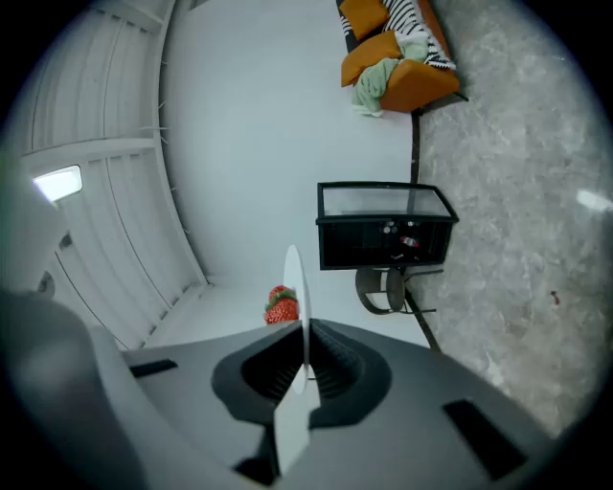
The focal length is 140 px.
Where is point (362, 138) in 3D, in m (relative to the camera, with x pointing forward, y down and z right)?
(1.075, -0.968, 0.496)

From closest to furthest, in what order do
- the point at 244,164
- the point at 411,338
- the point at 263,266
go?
1. the point at 411,338
2. the point at 244,164
3. the point at 263,266

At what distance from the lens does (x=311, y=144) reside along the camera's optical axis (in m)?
1.136

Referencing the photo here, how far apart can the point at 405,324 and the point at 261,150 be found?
2.092m

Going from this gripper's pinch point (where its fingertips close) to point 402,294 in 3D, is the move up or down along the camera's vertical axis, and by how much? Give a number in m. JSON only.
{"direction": "down", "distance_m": 0.333}

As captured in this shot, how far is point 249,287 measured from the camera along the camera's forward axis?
182.2 centimetres

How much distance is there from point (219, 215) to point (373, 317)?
75.95 inches

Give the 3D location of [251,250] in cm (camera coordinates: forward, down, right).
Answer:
(164.9, 5.0, -65.9)

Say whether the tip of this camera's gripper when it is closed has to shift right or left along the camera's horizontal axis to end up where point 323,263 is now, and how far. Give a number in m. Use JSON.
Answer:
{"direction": "right", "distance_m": 0.121}

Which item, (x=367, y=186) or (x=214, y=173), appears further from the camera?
(x=214, y=173)

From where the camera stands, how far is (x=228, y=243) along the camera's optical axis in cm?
163.2

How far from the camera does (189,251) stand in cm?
157.6

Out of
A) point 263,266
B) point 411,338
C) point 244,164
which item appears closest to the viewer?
point 411,338

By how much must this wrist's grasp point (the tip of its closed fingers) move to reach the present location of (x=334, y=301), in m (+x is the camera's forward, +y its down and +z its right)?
(1.353, 0.539, 0.299)

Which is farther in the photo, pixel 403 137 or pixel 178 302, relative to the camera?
pixel 178 302

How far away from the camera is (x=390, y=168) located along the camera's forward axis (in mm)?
1175

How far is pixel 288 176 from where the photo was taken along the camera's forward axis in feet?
4.173

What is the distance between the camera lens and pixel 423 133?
36.77 inches

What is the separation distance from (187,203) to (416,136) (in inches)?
102.55

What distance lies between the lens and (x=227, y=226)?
153.4 centimetres

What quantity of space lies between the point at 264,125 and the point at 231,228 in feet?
3.671

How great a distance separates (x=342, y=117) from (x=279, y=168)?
74.3 cm

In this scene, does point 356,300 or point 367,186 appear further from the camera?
point 356,300

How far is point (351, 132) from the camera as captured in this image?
106.0cm

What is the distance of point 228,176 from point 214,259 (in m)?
1.116

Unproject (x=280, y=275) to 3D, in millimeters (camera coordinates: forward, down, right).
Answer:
(1776, 366, -338)

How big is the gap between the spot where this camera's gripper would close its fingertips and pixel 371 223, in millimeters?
1183
